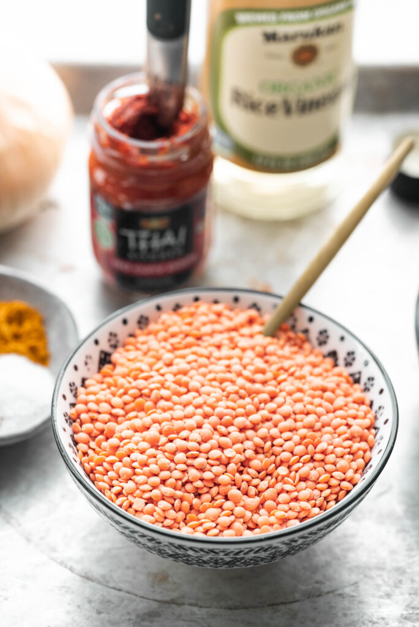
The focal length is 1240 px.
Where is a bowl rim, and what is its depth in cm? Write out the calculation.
Location: (239, 539)
Edges: (51, 414), (385, 464)
Size in pixels = sqrt((385 - 51)^2 + (464 - 414)^2) = 338 px
Physical size: about 11.4 cm
Depth = focal length * physical size / size in pixels = 1240 * 11.4 / 338 = 41.8 cm
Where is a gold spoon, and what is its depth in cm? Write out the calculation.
Location: (337, 240)
Edges: (265, 335), (412, 139)
Size in pixels = sqrt((412 - 265)^2 + (335 - 139)^2) = 245 px
Physical size: about 9.6 cm
Depth = focal length * physical size / size in pixels = 1240 * 9.6 / 245 = 48.6 cm
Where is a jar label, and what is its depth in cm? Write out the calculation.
Location: (149, 242)
Edges: (94, 241), (205, 242)
Size in pixels = sqrt((205 - 94)^2 + (242 - 241)^2) = 111 px
Physical size: about 4.9 cm
Depth = focal length * physical size / size in pixels = 1240 * 4.9 / 111 = 54.7 cm
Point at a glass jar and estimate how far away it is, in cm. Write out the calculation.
Location: (149, 196)
Edges: (139, 74), (157, 290)
Size in pixels = sqrt((157 - 139)^2 + (290 - 74)^2) = 217 px
Physical size: about 9.3 cm
Depth = focal length * physical size / size in pixels = 1240 * 9.3 / 217 = 53.1 cm
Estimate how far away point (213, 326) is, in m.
0.485
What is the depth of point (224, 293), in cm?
49.7
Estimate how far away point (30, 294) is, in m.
0.535
